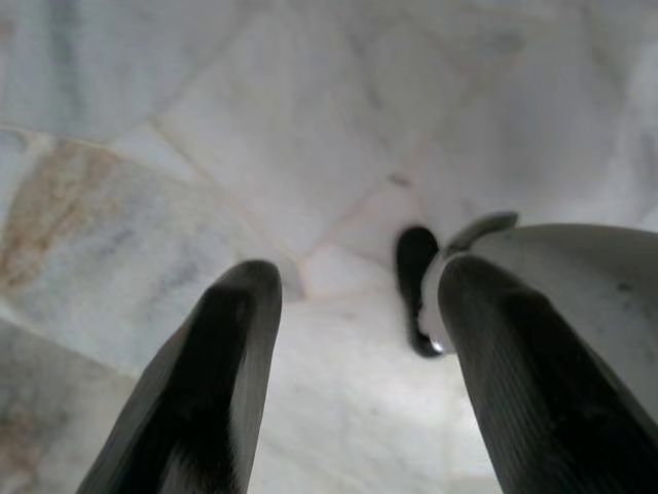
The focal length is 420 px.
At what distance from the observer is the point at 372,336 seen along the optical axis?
0.667 metres

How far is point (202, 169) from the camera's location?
666 millimetres

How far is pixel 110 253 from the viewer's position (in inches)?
26.89

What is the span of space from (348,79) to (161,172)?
32.9 centimetres

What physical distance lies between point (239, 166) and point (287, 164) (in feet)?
0.254

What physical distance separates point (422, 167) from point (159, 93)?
43.2 centimetres

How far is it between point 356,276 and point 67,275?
0.478 m

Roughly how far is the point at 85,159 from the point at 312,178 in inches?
14.67

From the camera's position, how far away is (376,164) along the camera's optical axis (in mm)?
647

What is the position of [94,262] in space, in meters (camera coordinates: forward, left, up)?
(0.686, 0.395, -0.024)

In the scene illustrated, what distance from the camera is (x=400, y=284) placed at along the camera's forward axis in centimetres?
66.0

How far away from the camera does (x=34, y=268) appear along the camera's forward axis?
27.20 inches

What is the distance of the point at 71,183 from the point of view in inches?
26.78

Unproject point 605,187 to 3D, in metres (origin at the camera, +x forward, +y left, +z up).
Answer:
(0.633, -0.413, 0.092)

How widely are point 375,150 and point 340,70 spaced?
13.5cm

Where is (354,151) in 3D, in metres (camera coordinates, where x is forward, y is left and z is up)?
(0.649, -0.032, 0.149)

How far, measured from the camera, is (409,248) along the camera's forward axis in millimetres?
648

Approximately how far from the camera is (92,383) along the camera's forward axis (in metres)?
0.699
